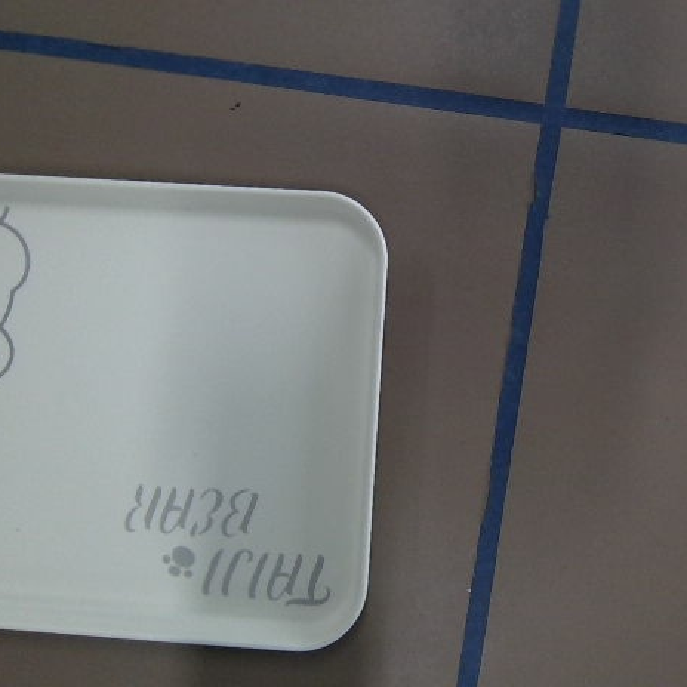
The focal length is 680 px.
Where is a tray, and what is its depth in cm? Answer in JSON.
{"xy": [173, 339], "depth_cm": 34.5}
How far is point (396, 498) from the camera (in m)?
0.343
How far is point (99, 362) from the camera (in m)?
0.345
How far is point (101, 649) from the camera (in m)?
0.343
